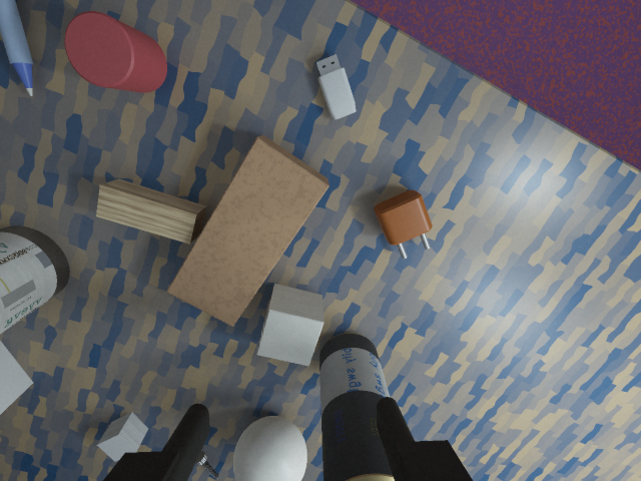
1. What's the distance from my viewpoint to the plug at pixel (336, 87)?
22.3 cm
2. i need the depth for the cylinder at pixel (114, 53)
18.1 cm
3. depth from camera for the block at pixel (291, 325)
24.8 cm
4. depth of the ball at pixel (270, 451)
28.1 cm
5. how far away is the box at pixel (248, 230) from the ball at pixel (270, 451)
19.0 cm
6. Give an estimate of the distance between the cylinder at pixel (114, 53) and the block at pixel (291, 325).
19.8 cm
